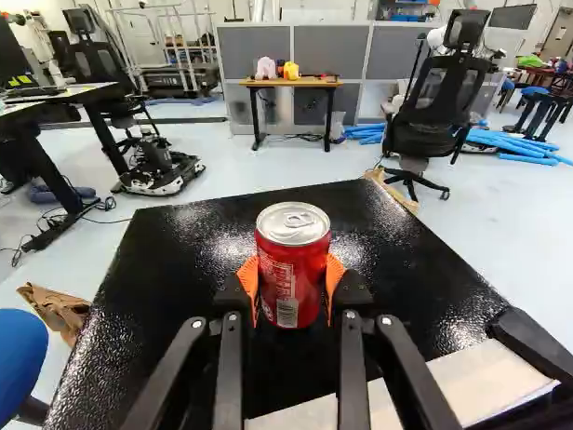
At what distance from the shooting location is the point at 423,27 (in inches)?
89.44

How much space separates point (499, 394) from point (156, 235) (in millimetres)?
434

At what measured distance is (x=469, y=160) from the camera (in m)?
2.436

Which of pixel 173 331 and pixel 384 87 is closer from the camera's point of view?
pixel 173 331

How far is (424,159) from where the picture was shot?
5.822 ft

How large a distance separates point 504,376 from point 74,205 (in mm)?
2296

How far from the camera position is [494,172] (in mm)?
2209

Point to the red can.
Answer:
(294, 262)

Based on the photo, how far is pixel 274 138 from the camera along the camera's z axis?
297.1 cm

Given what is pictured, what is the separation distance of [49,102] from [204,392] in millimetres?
1926

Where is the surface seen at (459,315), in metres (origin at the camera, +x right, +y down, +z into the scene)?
(0.187, 0.108, 0.229)

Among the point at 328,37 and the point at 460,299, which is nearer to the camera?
the point at 460,299

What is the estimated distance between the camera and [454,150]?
1.648 metres

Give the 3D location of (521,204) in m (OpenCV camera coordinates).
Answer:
(1.966, -0.091, 1.779)

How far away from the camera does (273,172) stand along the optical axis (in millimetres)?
2235

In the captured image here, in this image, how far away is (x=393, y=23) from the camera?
2271 mm

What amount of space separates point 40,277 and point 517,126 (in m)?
4.918
